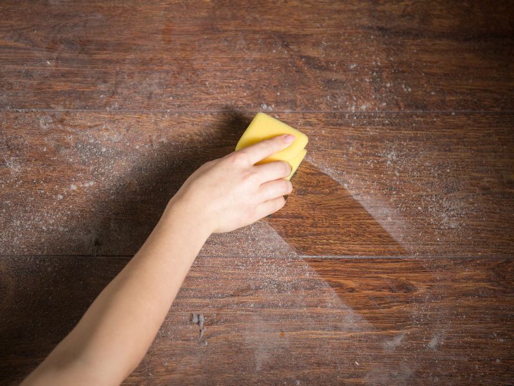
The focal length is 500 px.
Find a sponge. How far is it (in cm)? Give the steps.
Pixel: (270, 131)
Edge pixels: (248, 126), (304, 156)
Apparent span = √((304 − 248)² + (156 − 126)²) = 64 px
Real span ≈ 7.0 cm
Depth = focal length × real span ÷ apparent span = 500 × 7.0 ÷ 64 = 54.7 cm
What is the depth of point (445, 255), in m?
0.577
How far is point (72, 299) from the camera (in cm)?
55.8
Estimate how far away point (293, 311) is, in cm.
56.3
